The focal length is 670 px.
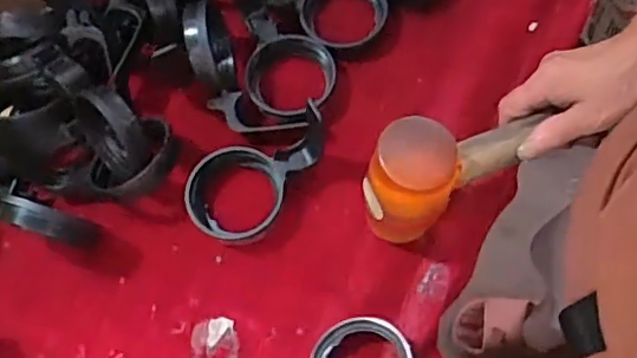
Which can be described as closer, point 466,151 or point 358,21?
point 466,151

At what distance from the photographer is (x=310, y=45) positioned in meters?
0.544

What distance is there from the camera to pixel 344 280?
0.488 metres

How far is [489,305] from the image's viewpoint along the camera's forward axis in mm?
1148

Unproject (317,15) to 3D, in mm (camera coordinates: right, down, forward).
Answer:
(0, -135, 556)

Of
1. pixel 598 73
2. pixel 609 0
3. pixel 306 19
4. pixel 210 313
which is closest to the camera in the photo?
pixel 598 73

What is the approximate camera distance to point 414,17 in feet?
1.805

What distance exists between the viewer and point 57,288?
0.509 m

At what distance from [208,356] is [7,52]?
27.7cm

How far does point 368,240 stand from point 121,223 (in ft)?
0.622

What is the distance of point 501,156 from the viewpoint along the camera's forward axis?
451mm

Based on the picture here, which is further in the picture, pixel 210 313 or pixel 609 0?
pixel 609 0

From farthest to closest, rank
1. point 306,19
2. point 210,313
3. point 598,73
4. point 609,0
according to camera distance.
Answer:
1. point 609,0
2. point 306,19
3. point 210,313
4. point 598,73

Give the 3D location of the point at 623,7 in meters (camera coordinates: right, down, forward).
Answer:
(0.463, -0.261, 0.982)

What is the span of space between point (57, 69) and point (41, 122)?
0.042 metres

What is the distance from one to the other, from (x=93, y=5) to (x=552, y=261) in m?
0.575

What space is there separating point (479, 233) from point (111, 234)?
0.354 metres

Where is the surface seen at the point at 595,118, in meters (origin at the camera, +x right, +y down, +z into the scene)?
(0.184, -0.040, 0.430)

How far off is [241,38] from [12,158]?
0.635 ft

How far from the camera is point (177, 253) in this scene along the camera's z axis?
1.685 feet

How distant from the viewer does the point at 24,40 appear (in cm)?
53.0

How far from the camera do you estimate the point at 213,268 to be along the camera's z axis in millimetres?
504
